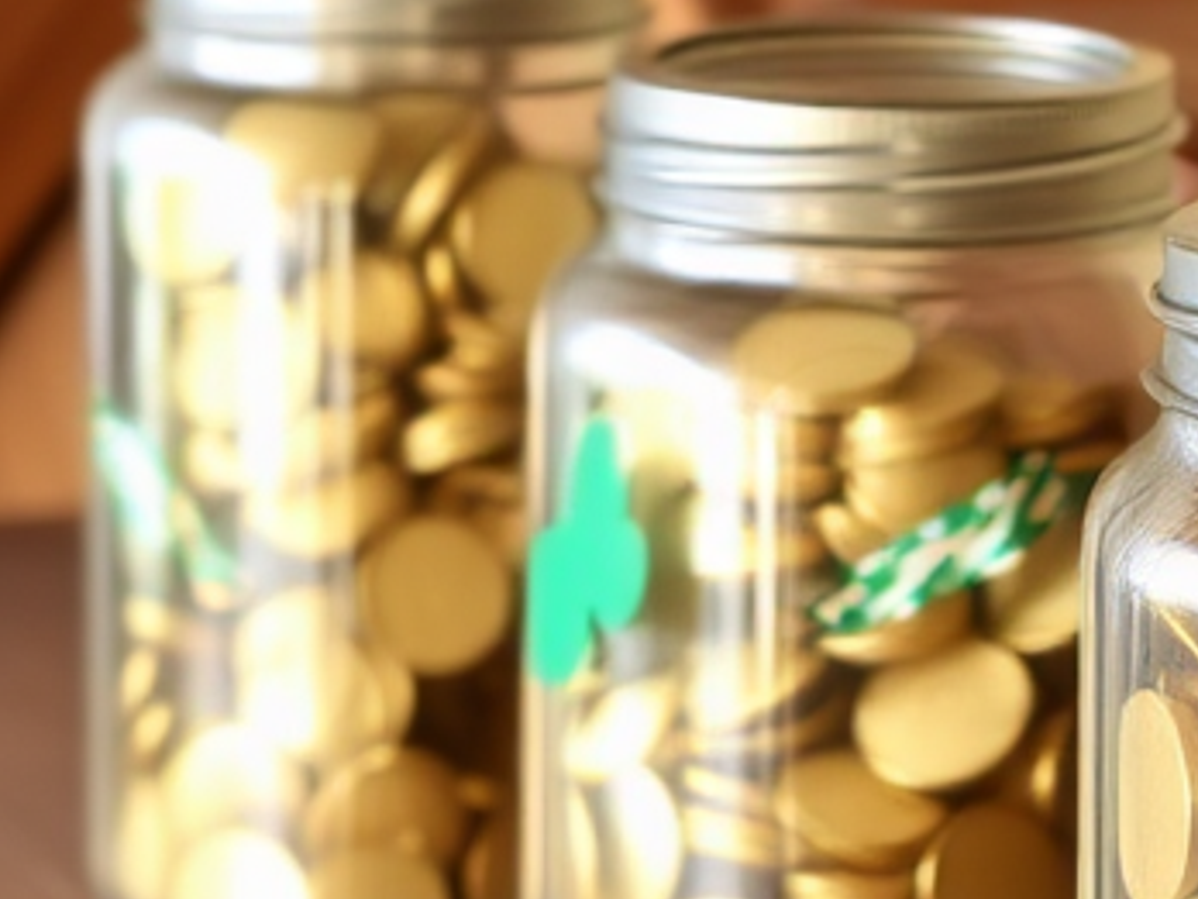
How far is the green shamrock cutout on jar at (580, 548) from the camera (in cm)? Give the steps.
Opposite edges: (596, 412), (580, 670)
Actual span ≈ 4.8 cm
Span in the image = √((596 − 580)² + (670 − 412)²) = 258 px
Focal length ≈ 5000 px
Distance = focal length × actual span ÷ span in the image = 5000 × 4.8 ÷ 258 = 93.0 cm
